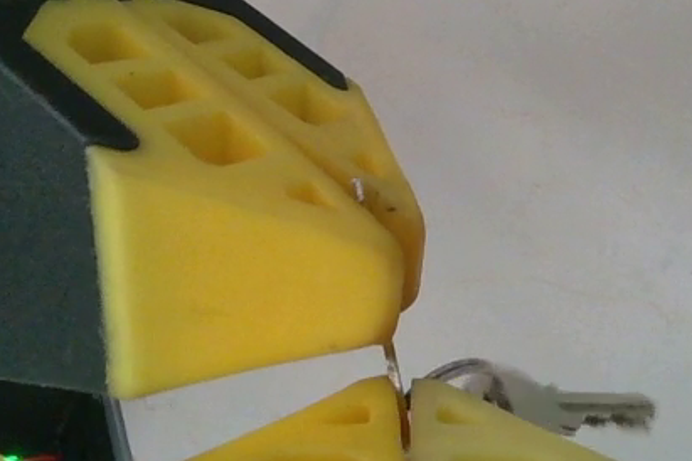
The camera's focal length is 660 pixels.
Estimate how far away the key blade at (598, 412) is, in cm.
24.4
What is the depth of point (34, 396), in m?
0.43
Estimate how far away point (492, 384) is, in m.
0.27
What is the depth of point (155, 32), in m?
0.10
